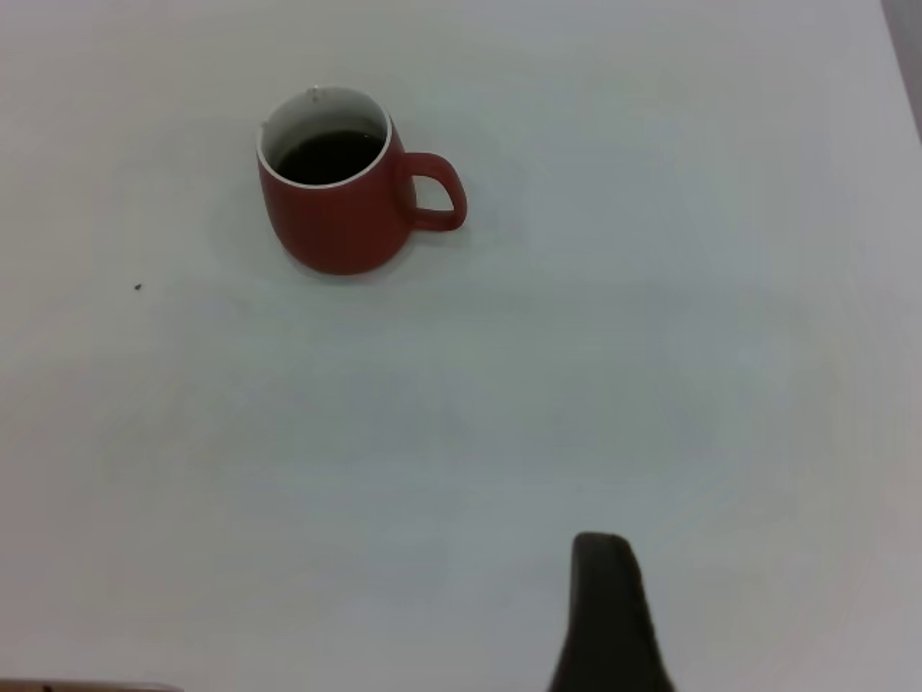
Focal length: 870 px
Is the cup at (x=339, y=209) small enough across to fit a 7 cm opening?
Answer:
no
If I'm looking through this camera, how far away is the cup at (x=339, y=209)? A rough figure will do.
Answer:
Close to 50 cm.
